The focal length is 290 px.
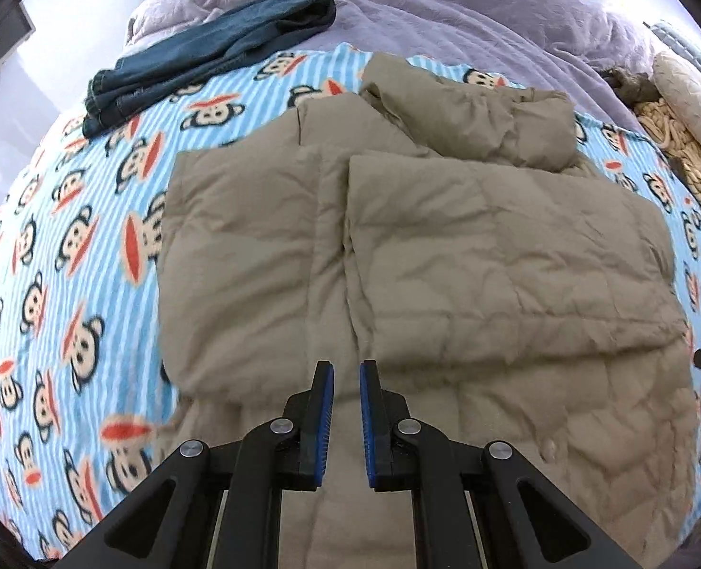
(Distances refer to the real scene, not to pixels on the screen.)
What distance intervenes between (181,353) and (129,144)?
0.286m

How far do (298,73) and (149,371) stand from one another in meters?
0.348

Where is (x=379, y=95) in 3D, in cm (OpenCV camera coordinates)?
(2.6, -16.5, 21.7)

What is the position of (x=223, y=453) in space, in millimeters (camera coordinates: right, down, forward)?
(-34, 44, 63)

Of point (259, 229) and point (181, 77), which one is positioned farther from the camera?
point (181, 77)

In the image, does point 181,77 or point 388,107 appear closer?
point 388,107

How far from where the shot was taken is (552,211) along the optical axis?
0.574ft

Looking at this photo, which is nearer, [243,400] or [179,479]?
[179,479]

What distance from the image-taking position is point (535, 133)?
0.209 metres

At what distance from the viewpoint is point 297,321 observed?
0.152 m

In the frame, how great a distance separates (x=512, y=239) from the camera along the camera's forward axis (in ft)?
0.552

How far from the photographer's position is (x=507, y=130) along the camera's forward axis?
8.16 inches

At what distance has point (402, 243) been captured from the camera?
0.170 metres

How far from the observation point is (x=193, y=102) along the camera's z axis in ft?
0.878

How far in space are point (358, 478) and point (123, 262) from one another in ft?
0.795

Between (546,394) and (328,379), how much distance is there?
0.490 feet

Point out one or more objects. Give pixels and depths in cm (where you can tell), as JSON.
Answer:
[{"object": "purple duvet", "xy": [464, 22]}, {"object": "monkey-print blanket", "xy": [74, 236]}, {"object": "tan puffer jacket", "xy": [440, 255], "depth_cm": 16.8}, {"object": "chunky beige knit", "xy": [678, 150]}]

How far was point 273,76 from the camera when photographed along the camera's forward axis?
286 mm
